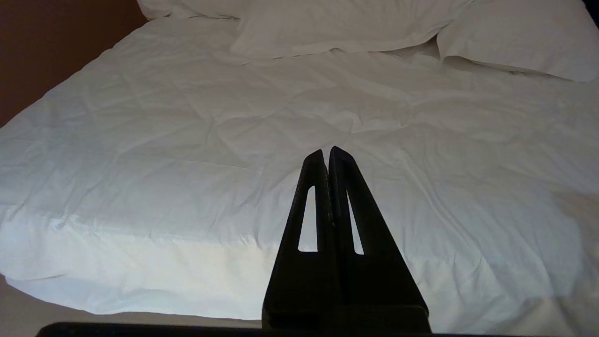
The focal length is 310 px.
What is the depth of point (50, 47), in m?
1.550
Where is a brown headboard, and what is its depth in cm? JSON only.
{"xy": [57, 32], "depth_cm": 158.0}
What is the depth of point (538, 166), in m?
0.565
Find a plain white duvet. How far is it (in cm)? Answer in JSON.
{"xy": [152, 155], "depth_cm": 60.7}
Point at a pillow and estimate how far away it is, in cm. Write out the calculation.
Location: (288, 27)
Opposite edges: (238, 29), (440, 29)
Apparent size = 440 − 238 = 202 px
Physical size ≈ 60.0 cm
Depth = focal length × physical size / apparent size = 310 × 60.0 / 202 = 92.1 cm
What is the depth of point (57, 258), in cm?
59.5
